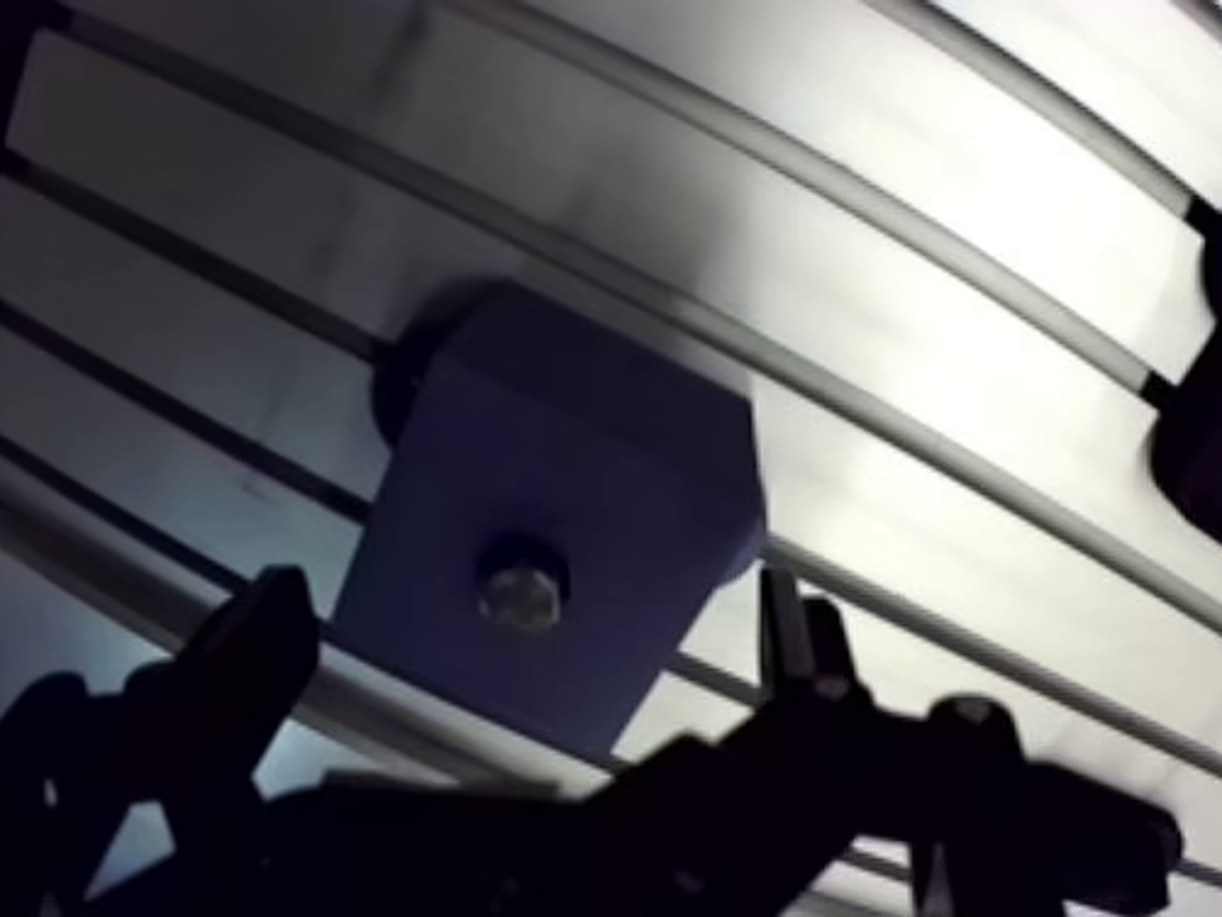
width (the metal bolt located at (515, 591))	1.7 cm
